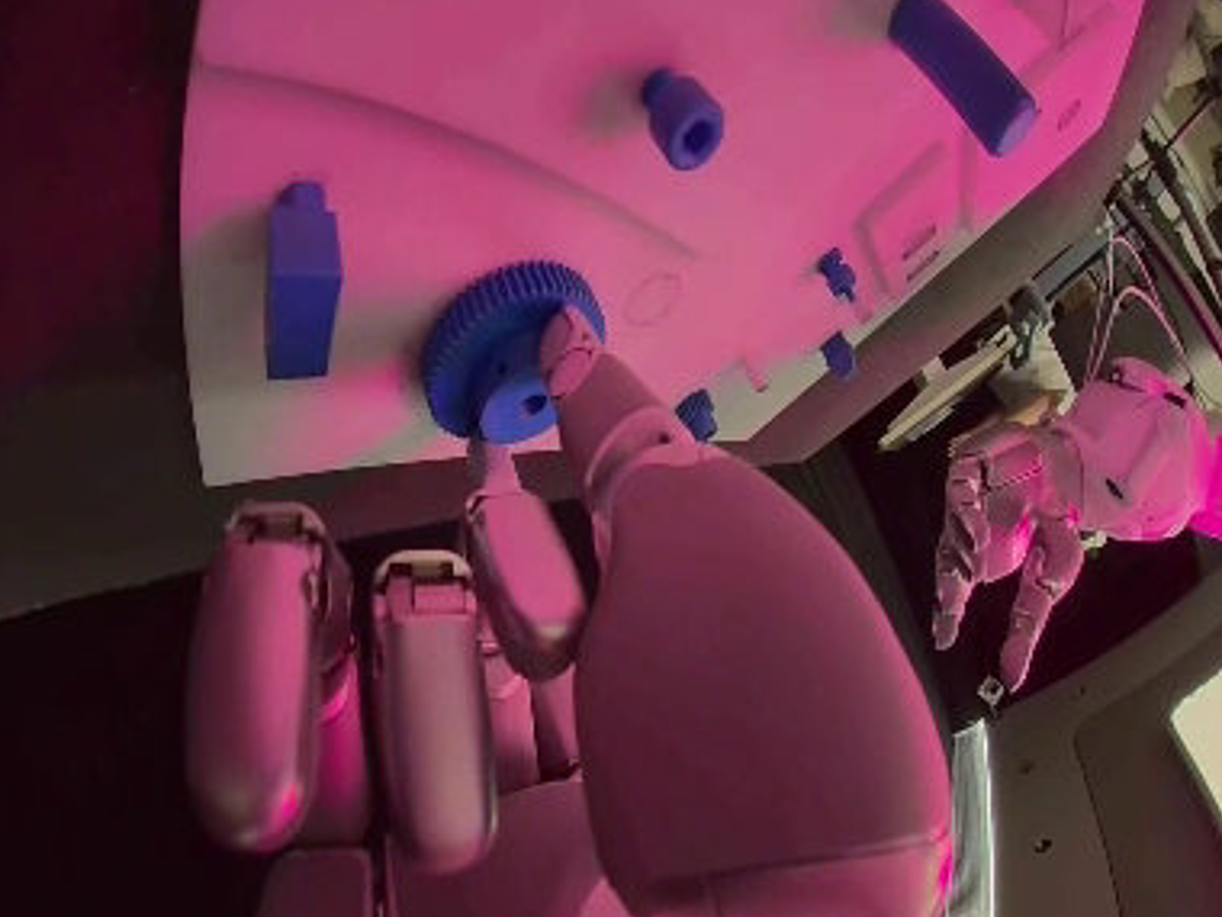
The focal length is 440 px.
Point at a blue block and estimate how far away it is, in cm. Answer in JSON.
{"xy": [307, 278], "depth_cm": 5.5}
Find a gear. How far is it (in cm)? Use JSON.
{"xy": [512, 345], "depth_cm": 11.5}
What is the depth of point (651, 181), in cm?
9.3
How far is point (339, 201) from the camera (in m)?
0.069
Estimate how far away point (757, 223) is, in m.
0.128
